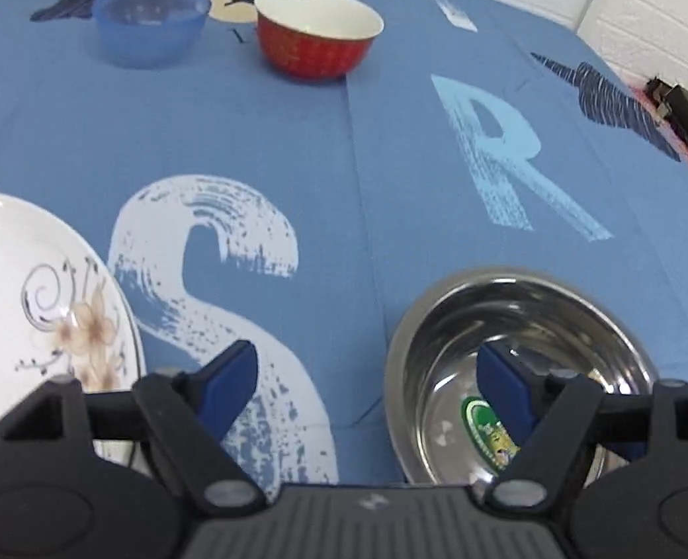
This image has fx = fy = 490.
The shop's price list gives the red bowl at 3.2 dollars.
Tell me if the surface at (419, 22) is nearer to the camera than 35 centimetres.
no
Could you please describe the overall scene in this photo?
Some bowls and a flower-patterned plate are set out on a blue cloth printed with large brush-stroke letters. The dark fingers of a gripper reach in from the bottom edge, and a white brick wall is visible at the upper right.
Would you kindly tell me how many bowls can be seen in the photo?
Three
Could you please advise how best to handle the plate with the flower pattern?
Gently, by the rim, keeping it level
Straight-line distance, the surface at (433, 262) to the steel bowl @ (548, 322)?
~8.0 centimetres
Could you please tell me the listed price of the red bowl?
3.2 dollars
What is the direct line distance between the surface at (278, 425) and the surface at (280, 198)?
Best guess: 14.1 centimetres.
